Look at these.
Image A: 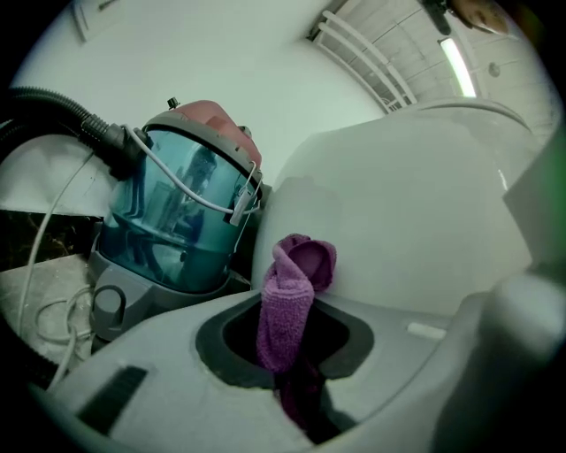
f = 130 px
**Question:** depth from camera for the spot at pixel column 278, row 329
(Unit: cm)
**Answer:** 7.0 cm.

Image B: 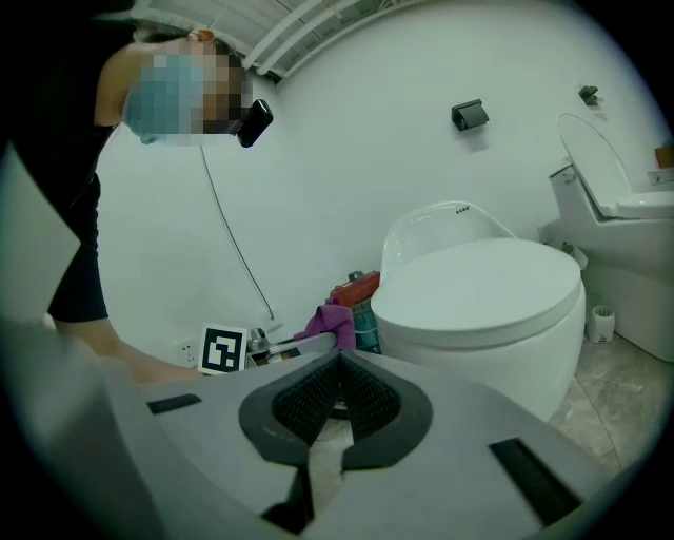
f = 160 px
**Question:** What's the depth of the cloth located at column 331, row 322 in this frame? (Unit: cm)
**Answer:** 23.1 cm.

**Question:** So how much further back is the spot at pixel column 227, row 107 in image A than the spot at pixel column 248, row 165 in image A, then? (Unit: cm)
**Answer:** 32.2 cm.

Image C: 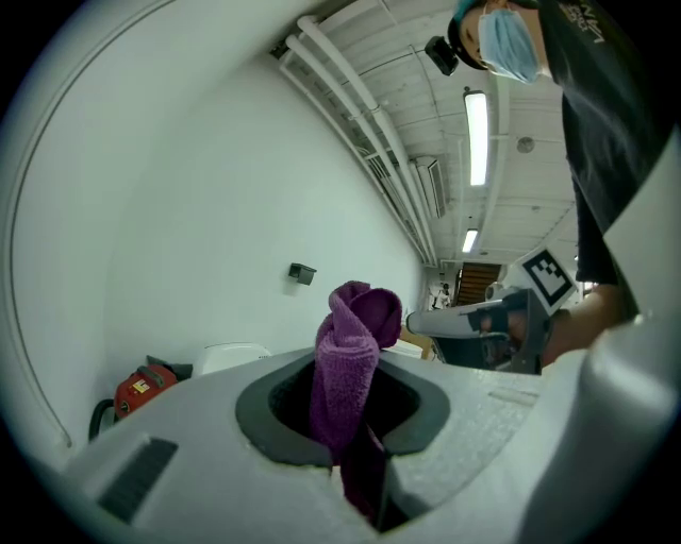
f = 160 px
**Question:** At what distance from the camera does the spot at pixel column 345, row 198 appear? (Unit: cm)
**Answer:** 163.2 cm.

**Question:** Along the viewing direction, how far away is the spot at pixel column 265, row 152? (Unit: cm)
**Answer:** 90.0 cm.

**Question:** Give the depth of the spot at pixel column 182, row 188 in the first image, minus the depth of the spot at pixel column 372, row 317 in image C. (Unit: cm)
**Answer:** 5.4 cm.

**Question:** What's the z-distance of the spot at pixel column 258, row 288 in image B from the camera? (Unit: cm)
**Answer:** 63.8 cm.

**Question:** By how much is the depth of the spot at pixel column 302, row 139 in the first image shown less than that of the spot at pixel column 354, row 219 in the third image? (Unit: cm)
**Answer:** 107.0 cm.

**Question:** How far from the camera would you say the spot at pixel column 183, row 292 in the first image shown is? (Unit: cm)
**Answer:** 17.6 cm.

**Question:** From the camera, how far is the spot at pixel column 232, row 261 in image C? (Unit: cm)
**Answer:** 84.1 cm.

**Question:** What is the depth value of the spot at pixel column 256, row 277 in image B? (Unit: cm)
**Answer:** 64.3 cm.

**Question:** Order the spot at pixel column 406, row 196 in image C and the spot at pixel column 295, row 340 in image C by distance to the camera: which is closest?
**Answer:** The spot at pixel column 295, row 340 in image C.

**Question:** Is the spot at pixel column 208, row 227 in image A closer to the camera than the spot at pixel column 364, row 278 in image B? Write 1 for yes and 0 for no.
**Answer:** 1

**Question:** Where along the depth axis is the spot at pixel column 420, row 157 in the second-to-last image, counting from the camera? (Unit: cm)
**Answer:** 73.1 cm.

